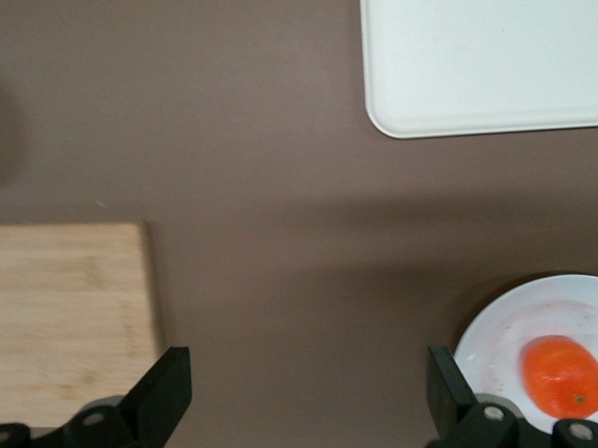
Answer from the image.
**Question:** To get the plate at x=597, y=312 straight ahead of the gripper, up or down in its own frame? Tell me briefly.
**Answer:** Move down.

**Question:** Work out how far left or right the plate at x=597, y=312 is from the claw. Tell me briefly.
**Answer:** 273 millimetres right or so.

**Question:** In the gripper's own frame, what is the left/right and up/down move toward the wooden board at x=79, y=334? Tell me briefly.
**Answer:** It's 274 millimetres left and 107 millimetres down.

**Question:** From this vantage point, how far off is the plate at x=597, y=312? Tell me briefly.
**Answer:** I'd say 399 millimetres.

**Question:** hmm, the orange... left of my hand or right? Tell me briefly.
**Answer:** Right.

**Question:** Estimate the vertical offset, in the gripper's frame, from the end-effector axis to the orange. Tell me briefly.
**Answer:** It's 126 millimetres down.

